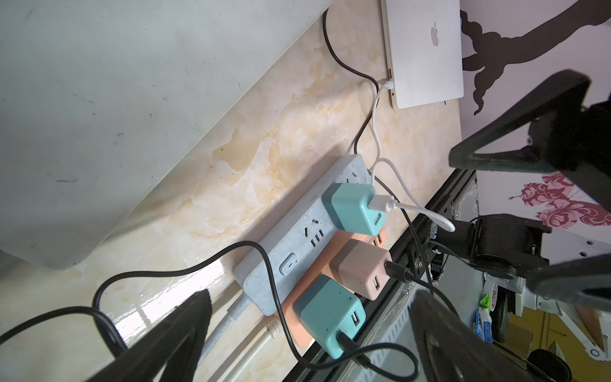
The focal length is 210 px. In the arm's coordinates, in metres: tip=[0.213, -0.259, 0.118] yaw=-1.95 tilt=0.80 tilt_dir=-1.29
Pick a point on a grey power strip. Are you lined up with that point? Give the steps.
Grey power strip: at (298, 237)
Where the gripper would land, going straight down: (228, 250)
Error right in the image ≈ 0.054 m
Error up in the image ≈ 0.005 m
Image right, in the arm's axes = (cos(yaw), sin(yaw)) = (cos(-1.95), sin(-1.95)) = (-0.370, -0.929)
Image up, in the arm's axes = (-sin(yaw), cos(yaw)) = (0.929, -0.370)
Move = error right * image right + error up * image up = 0.054 * (-0.370, -0.929) + 0.005 * (0.929, -0.370) = (-0.015, -0.052) m
New position = tip + move = (0.213, -0.259) + (-0.015, -0.052) = (0.198, -0.311) m
Distance to move = sqrt((-0.015)^2 + (-0.052)^2) = 0.054 m
Lined up (within 0.02 m)? 0.054 >= 0.02, so no
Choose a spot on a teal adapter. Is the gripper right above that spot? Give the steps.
Teal adapter: at (329, 311)
Where the gripper would land, going straight down: (228, 250)
Error right in the image ≈ 0.061 m
Error up in the image ≈ -0.046 m
Image right, in the arm's axes = (cos(yaw), sin(yaw)) = (cos(-1.95), sin(-1.95)) = (-0.370, -0.929)
Image up, in the arm's axes = (-sin(yaw), cos(yaw)) = (0.929, -0.370)
Move = error right * image right + error up * image up = 0.061 * (-0.370, -0.929) + (-0.046) * (0.929, -0.370) = (-0.065, -0.040) m
New position = tip + move = (0.213, -0.259) + (-0.065, -0.040) = (0.148, -0.299) m
Distance to move = sqrt((-0.065)^2 + (-0.040)^2) = 0.076 m
Lined up (within 0.02 m)? 0.076 >= 0.02, so no
